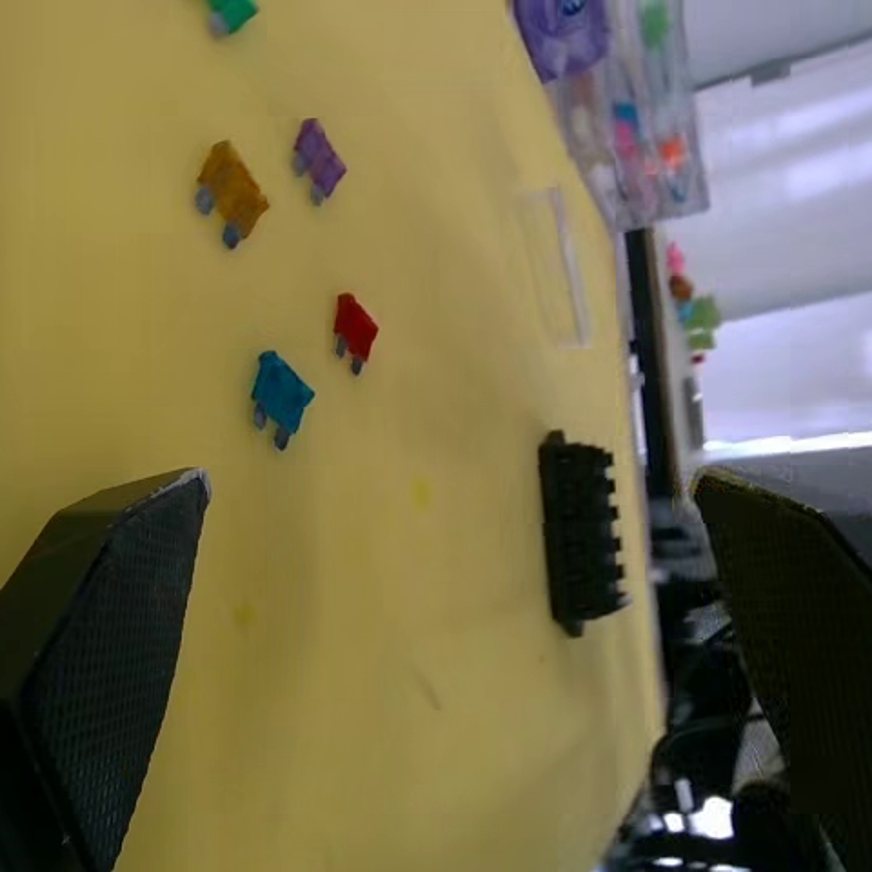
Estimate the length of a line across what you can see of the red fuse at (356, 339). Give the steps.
Actual size ≈ 2.1 cm
Edges: (356, 298), (356, 373)
Size in the image = 373 - 298 = 75 px
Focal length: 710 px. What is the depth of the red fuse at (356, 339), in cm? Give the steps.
Depth = focal length · actual size / size in the image = 710 · 2.1 / 75 = 19.9 cm
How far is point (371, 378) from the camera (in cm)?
21.1
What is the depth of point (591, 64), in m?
0.569
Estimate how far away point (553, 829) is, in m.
0.307
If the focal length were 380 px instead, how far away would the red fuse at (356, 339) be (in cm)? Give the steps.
Depth = focal length · actual size / size in the image = 380 · 2.1 / 75 = 10.6 cm
